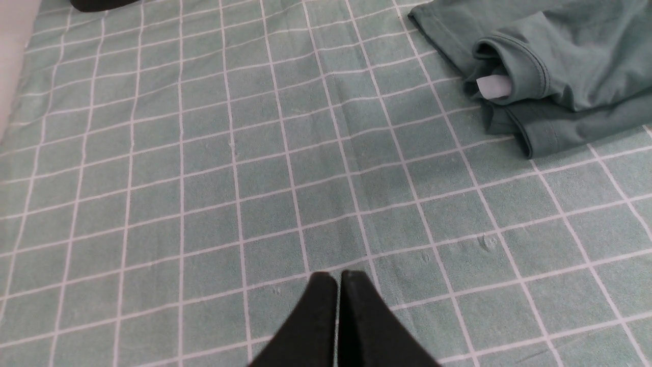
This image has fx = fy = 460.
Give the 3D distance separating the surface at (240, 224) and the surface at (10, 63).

388 millimetres

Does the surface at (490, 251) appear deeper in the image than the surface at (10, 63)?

no

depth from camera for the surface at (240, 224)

370 millimetres

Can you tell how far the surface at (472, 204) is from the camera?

351 millimetres

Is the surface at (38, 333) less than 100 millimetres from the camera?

no

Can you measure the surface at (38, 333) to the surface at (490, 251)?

335 millimetres

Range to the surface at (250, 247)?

357 millimetres

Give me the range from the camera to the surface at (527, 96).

339 millimetres

